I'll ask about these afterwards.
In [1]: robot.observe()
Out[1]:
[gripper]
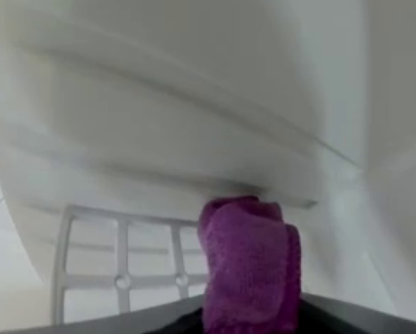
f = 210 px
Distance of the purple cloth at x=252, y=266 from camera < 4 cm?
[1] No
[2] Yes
1
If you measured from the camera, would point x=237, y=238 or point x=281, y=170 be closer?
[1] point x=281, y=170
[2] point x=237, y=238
2
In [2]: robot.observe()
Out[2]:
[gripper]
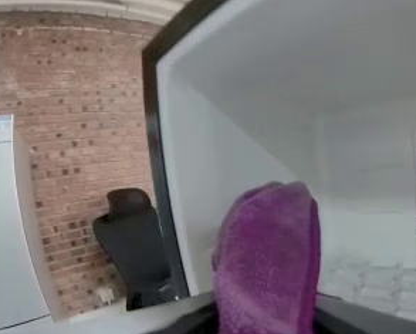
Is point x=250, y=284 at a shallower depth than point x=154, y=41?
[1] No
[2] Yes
2
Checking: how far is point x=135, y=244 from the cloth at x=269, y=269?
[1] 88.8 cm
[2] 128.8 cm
2
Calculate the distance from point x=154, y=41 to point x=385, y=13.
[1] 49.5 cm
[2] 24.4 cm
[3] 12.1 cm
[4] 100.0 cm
3
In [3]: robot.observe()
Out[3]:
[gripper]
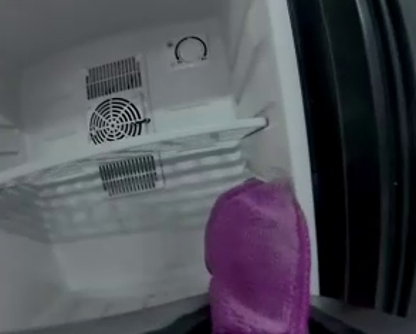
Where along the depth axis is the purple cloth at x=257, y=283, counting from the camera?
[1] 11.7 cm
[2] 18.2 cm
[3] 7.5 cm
3
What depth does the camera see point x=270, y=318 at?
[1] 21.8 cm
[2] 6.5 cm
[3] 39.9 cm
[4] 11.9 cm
2
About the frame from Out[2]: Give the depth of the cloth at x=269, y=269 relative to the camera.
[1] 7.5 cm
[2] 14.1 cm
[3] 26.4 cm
1
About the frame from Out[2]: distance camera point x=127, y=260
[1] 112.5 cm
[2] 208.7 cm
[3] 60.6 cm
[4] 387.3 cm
1
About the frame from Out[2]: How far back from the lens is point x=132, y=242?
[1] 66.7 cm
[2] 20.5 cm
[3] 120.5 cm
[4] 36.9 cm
3
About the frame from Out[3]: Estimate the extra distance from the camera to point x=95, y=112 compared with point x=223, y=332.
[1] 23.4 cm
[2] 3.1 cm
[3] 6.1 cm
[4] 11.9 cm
1
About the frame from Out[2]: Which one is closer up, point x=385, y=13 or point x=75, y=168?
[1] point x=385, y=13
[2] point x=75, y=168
1
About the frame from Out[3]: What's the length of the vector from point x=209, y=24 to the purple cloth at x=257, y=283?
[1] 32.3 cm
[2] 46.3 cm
1
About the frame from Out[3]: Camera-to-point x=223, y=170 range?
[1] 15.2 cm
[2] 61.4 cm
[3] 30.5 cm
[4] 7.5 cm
3
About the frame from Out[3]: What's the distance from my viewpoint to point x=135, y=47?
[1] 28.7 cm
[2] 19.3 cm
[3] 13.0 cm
1
